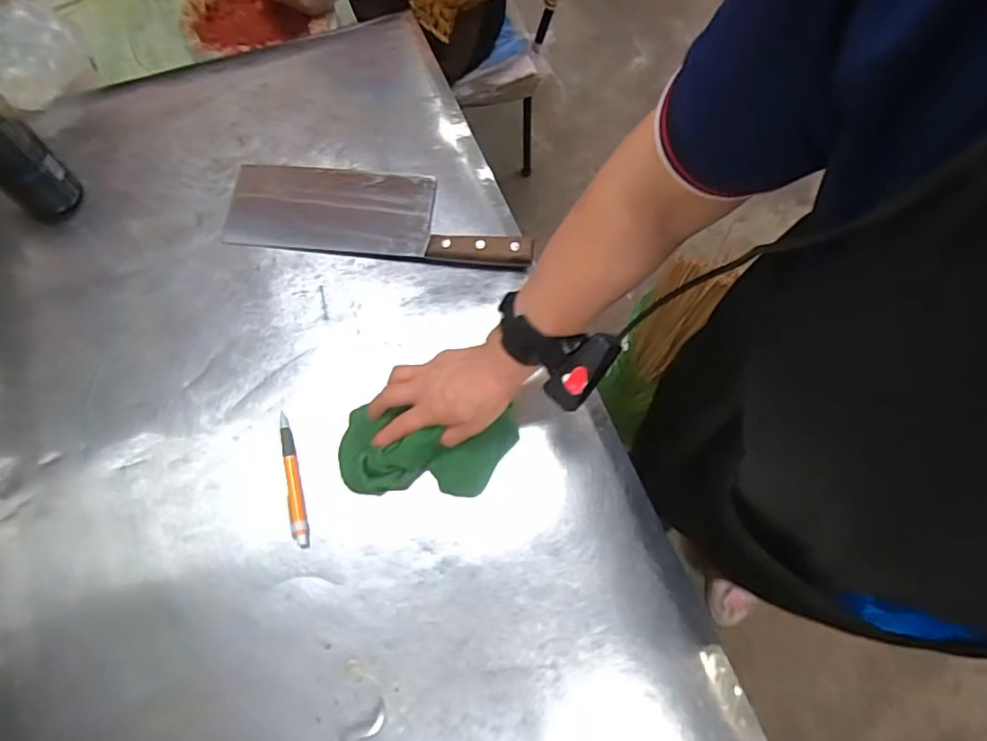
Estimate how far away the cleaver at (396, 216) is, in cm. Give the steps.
Edges: (225, 218), (534, 247)
Physical span parallel to the image plane ≈ 35.2 cm
Span in pixels = sqrt((534 - 225)^2 + (247 - 218)^2) = 310 px
Focal length ≈ 580 px
Depth = focal length * physical span / span in pixels = 580 * 35.2 / 310 = 65.9 cm
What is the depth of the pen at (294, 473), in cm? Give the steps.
Edges: (281, 413), (303, 549)
Physical span parallel to the image plane ≈ 13.2 cm
Span in pixels = sqrt((303 - 281)^2 + (549 - 413)^2) = 138 px
Depth = focal length * physical span / span in pixels = 580 * 13.2 / 138 = 55.5 cm
